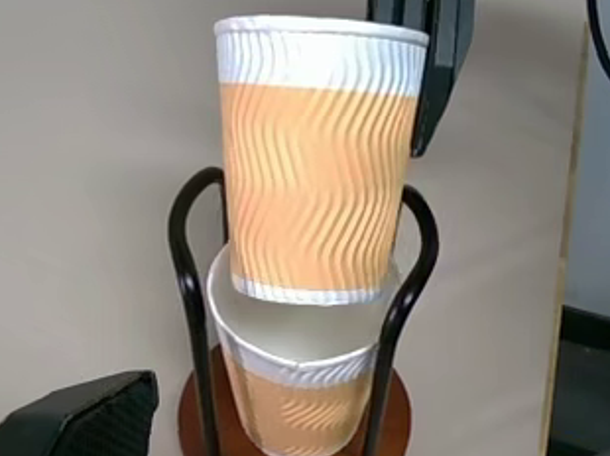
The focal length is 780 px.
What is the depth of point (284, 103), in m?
0.212
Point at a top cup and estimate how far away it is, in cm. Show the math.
Position in the image: (321, 91)
Endpoints: (303, 304), (322, 19)
Apparent span = sqrt((322 - 303)^2 + (304 - 19)^2) = 286 px
Physical span: about 8.2 cm
Distance = focal length * physical span / apparent span = 780 * 8.2 / 286 = 22.4 cm
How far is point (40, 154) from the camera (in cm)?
45.4
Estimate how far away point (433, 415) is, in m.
0.362
